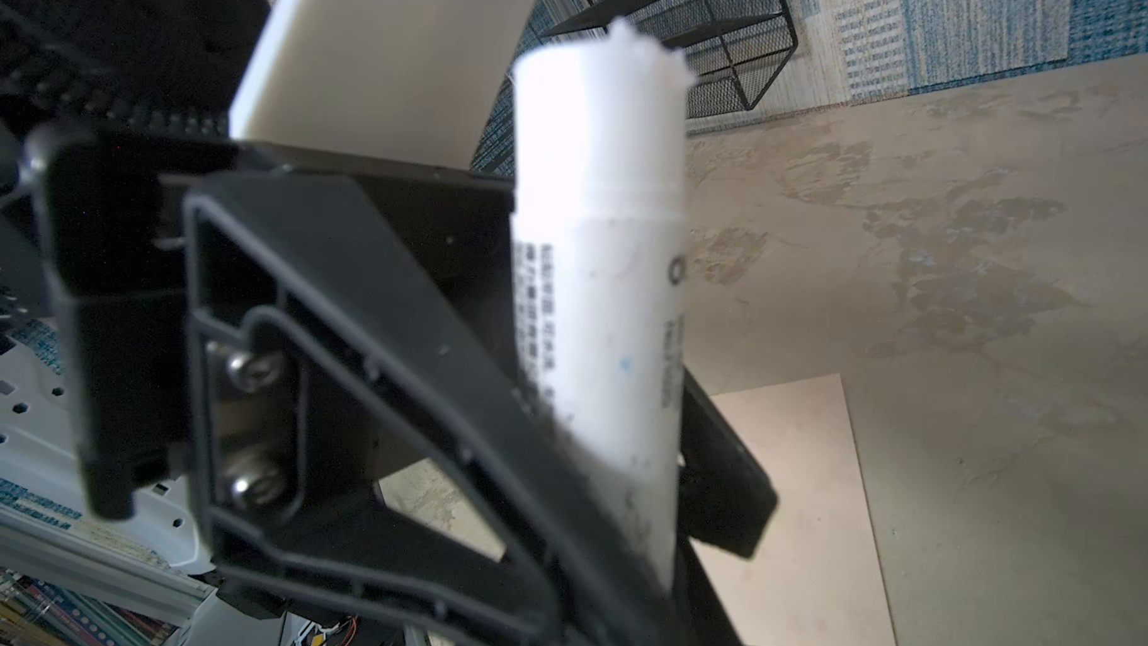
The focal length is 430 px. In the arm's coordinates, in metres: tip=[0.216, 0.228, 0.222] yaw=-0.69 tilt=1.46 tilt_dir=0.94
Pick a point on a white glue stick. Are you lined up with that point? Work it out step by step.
White glue stick: pixel (598, 101)
Going straight down, the gripper lands: below the picture
Offset right in the picture ~ 0.044 m
Offset up in the picture ~ 0.008 m
Picture right, in the arm's axes = (cos(yaw), sin(yaw)) = (cos(-0.69), sin(-0.69)) = (0.771, -0.637)
Picture up, in the arm's axes = (-sin(yaw), cos(yaw)) = (0.637, 0.771)
Move = offset right * picture right + offset up * picture up = 0.044 * (0.771, -0.637) + 0.008 * (0.637, 0.771) = (0.039, -0.022) m
New position = tip + move = (0.216, 0.228) + (0.039, -0.022) = (0.255, 0.206) m
Distance to move = sqrt(0.039**2 + (-0.022)**2) = 0.045 m
Lined up (within 0.02 m)? 0.045 >= 0.02, so no
